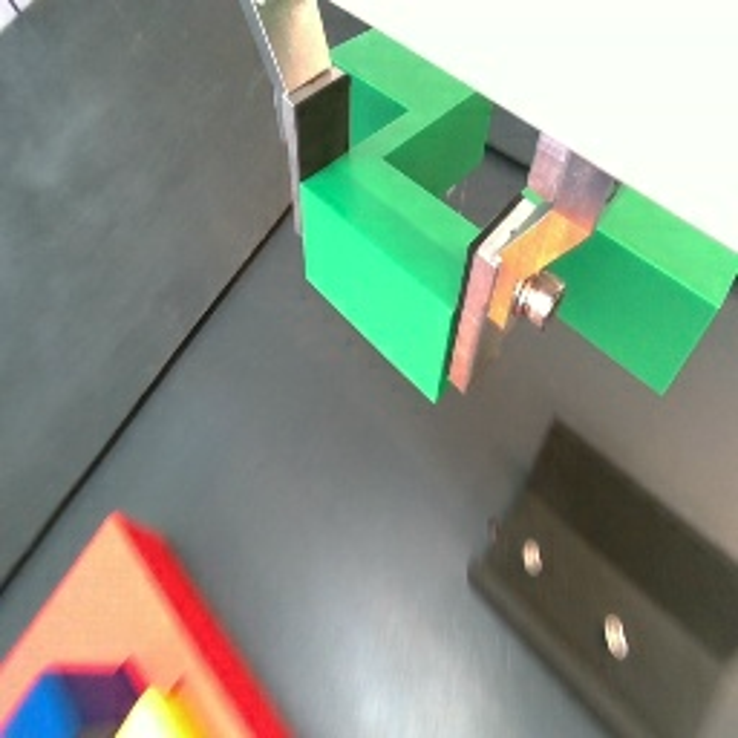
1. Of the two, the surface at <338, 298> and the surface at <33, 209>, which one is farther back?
My answer is the surface at <33, 209>.
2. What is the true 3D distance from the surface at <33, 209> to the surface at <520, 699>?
Around 41.8 cm.
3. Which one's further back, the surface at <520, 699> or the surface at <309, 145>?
I think the surface at <520, 699>.
